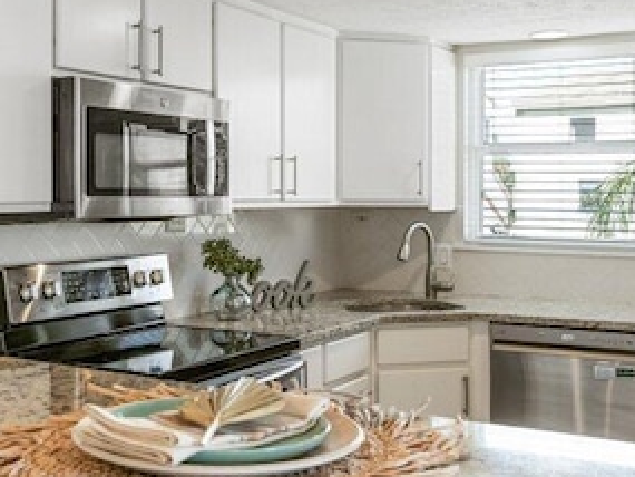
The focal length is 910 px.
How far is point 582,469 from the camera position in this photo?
3.40ft

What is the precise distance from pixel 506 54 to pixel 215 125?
1999mm

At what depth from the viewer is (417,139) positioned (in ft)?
14.3

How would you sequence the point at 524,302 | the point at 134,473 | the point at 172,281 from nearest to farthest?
the point at 134,473 → the point at 172,281 → the point at 524,302

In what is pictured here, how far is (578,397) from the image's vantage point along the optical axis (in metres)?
3.82

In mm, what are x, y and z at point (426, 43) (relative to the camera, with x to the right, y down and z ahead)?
(521, -938, 4376)

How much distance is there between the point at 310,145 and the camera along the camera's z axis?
13.3ft

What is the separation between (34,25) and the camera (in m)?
2.54

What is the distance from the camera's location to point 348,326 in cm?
373

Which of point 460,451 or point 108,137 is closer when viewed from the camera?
point 460,451

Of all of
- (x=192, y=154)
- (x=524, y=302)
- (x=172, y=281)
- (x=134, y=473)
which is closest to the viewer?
(x=134, y=473)

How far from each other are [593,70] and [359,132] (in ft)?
3.94

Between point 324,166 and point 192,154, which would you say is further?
point 324,166

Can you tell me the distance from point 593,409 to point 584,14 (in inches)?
63.7

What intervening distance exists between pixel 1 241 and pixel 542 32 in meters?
2.66

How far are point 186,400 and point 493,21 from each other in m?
3.17

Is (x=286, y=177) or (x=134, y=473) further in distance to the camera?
(x=286, y=177)

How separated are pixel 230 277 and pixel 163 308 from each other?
344 mm

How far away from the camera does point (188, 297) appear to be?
3.79 metres

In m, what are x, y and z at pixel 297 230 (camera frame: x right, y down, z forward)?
(-0.10, -0.04, 4.59)

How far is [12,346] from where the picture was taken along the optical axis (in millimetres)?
2808

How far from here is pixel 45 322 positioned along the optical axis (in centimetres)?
294

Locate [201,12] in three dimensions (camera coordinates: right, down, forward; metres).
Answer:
(-0.42, -0.82, 3.27)
